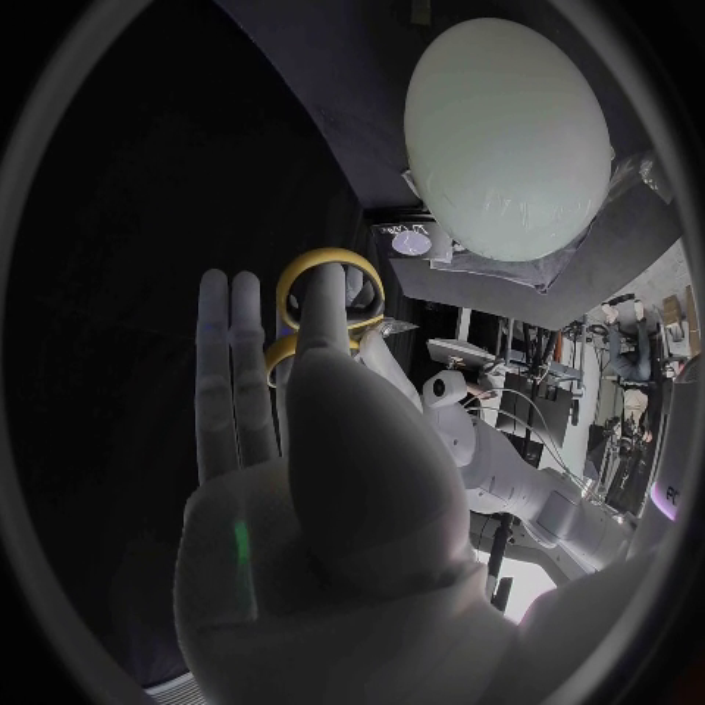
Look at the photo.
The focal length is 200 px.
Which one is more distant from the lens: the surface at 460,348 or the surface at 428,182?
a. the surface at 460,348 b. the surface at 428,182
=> a
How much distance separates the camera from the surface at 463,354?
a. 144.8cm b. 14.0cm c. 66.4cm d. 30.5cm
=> a
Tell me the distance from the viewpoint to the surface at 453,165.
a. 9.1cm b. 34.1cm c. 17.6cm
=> a
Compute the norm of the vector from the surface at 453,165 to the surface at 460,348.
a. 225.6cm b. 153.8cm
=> b
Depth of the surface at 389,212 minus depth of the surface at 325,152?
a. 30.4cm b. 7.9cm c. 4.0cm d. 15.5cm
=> b
